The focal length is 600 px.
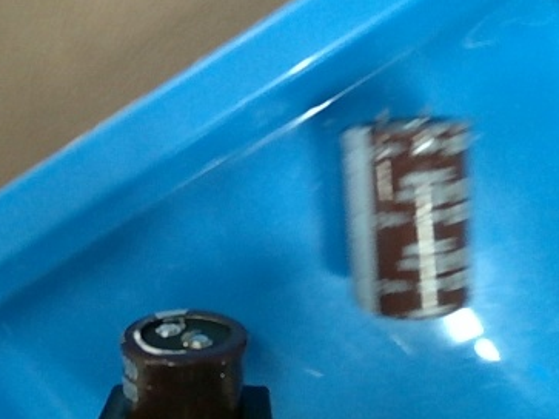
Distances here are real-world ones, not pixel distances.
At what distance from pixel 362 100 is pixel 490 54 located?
0.036 m

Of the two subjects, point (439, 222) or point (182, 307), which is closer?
point (439, 222)

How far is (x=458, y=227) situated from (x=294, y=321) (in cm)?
5.5

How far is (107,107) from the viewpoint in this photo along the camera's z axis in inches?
6.26

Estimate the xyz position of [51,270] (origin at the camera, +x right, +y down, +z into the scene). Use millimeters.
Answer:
(-64, 17, 161)

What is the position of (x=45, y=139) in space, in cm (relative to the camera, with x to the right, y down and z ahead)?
(-6.4, -1.9, 15.9)

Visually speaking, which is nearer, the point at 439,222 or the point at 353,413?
the point at 439,222

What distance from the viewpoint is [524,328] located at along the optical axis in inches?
7.10

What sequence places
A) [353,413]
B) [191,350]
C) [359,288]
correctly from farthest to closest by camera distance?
1. [353,413]
2. [359,288]
3. [191,350]

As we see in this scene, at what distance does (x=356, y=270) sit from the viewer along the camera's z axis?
15.2 centimetres

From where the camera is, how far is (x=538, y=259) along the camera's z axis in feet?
0.579

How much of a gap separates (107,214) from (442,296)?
3.46 inches

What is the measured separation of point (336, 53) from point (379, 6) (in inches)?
0.50

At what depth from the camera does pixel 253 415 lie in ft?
0.466

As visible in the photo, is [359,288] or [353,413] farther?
[353,413]

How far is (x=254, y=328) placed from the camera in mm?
172

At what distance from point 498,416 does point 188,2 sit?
0.494 ft

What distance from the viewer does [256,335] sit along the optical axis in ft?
0.567

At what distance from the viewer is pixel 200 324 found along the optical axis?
14.5 cm

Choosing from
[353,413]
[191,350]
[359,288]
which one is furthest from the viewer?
[353,413]

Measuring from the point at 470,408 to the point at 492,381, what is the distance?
0.011m

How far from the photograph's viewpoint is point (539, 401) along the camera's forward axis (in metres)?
0.186

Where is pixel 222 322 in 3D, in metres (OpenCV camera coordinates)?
(-0.014, 0.028, 0.146)
